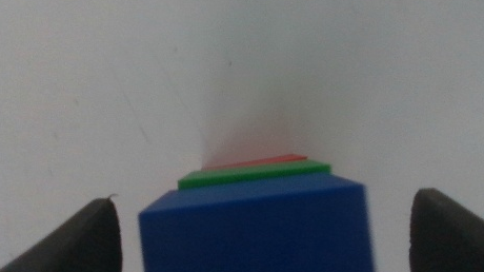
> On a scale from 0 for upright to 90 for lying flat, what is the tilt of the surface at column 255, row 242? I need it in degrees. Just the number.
84
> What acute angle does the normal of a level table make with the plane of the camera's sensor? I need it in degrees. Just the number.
89
